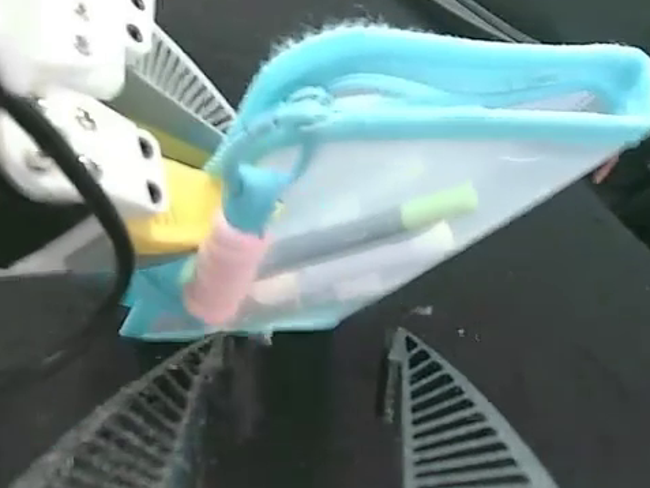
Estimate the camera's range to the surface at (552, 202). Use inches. About 17.4 in
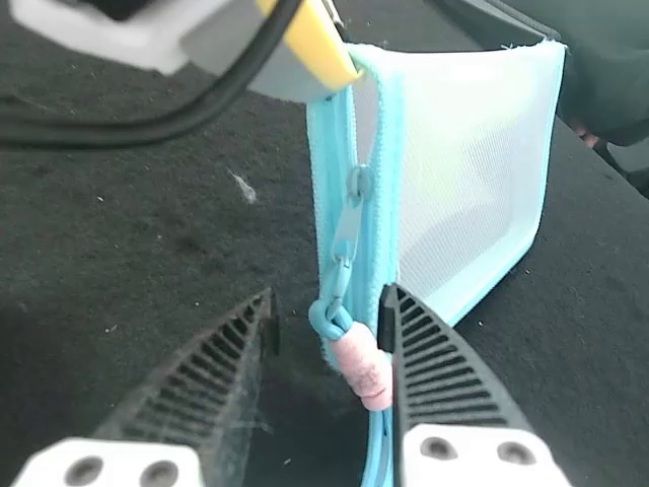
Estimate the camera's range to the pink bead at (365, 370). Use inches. About 5.8 in
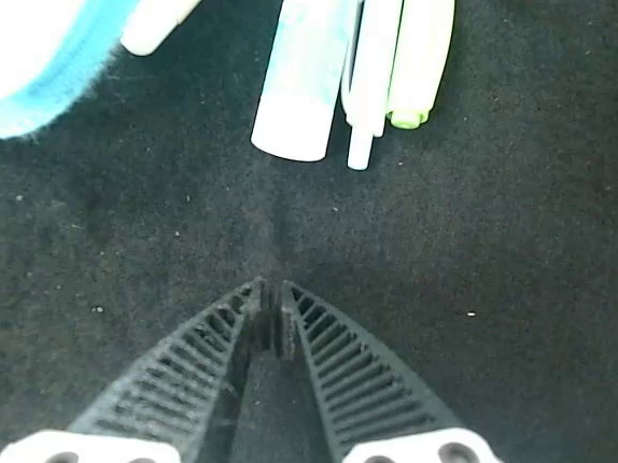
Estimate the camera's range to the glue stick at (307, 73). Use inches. About 5.2 in
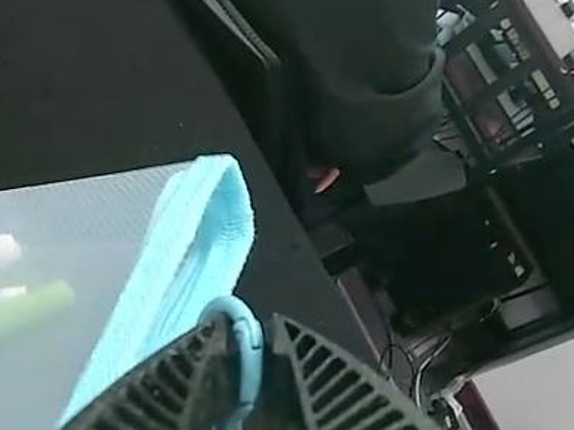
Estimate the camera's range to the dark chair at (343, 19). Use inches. About 23.3 in
